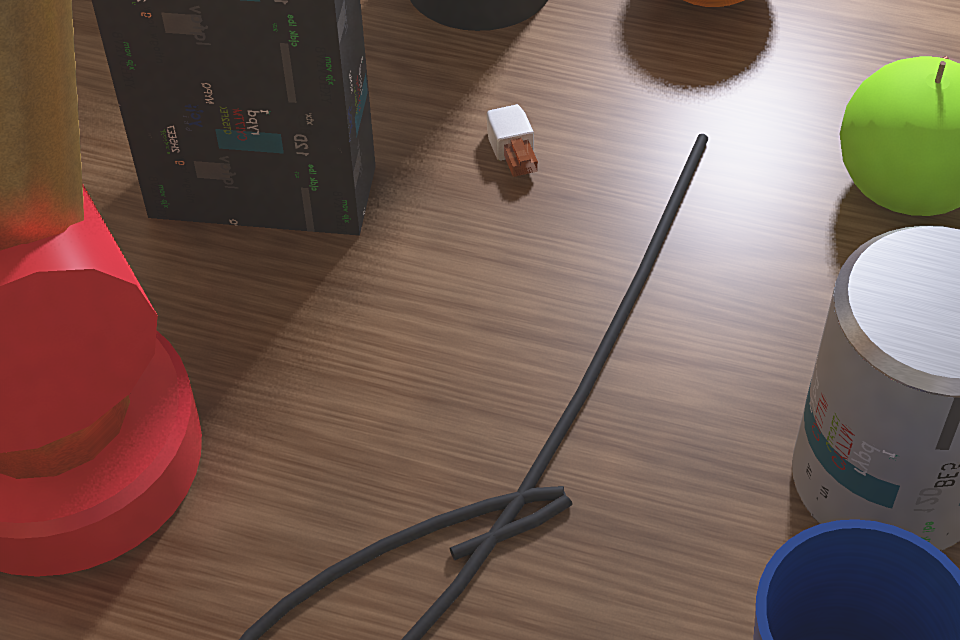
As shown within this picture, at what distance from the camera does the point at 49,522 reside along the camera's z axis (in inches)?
22.35

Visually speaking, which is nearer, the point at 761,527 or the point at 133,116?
the point at 761,527

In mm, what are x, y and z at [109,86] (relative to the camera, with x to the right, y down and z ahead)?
(-178, -112, 762)

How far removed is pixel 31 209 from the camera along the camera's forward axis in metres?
0.48

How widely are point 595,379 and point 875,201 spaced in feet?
0.50

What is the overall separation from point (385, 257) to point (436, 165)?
0.196 ft

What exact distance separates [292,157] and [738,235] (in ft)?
0.65

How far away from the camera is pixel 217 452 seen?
62.7 centimetres

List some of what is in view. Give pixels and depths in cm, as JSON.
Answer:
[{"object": "plug", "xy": [512, 139], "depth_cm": 71.7}]

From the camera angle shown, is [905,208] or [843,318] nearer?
[843,318]

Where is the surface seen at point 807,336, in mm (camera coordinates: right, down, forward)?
(137, 7, 660)

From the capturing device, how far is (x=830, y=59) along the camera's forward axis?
0.77m

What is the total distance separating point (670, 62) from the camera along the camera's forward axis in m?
0.77

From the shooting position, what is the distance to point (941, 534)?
1.899 feet

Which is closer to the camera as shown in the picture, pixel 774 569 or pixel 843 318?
pixel 774 569

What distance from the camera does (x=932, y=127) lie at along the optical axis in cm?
65.4

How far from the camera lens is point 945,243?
54.5 centimetres

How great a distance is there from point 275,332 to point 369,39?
187 mm
